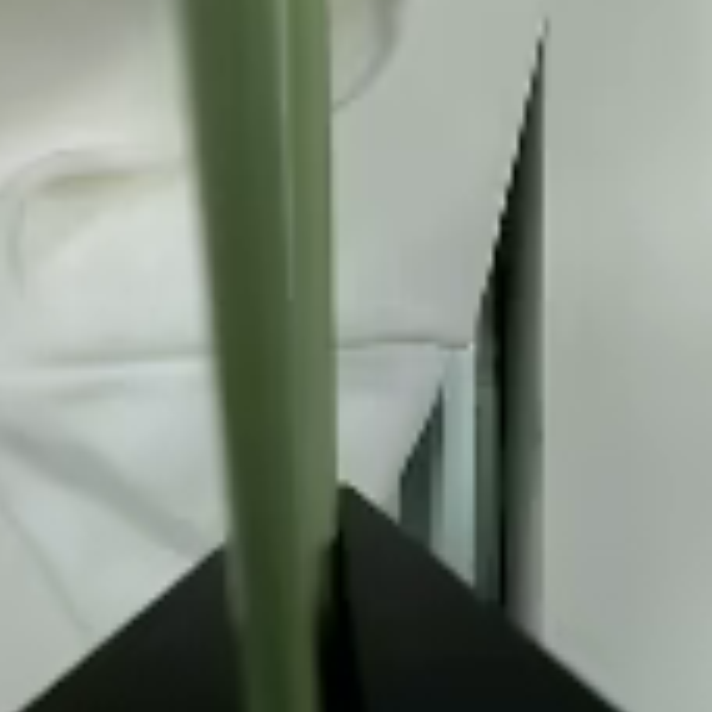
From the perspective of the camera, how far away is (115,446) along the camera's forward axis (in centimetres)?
27.2

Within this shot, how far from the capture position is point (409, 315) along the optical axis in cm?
29.0

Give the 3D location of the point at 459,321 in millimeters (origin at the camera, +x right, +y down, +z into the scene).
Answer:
(20, -7, 295)

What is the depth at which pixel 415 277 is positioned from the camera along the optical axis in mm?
291

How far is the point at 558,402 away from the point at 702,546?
1.80 inches

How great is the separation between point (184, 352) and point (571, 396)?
93 mm

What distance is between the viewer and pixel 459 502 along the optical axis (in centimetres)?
31.6

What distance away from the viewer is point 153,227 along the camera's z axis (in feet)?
0.908

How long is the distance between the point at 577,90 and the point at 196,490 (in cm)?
12.5

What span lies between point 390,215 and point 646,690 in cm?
11.8

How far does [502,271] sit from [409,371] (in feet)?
0.142

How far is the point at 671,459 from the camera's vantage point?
0.330m

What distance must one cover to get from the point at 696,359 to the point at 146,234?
0.129 metres

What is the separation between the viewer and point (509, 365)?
32.2 cm

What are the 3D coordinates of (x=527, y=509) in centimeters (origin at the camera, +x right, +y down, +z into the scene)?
(3.6, 3.2, 32.0)

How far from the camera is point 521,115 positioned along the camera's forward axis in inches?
12.29

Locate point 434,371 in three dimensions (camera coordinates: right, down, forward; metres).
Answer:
(0.015, 0.003, 0.294)

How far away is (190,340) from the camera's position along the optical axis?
0.893ft
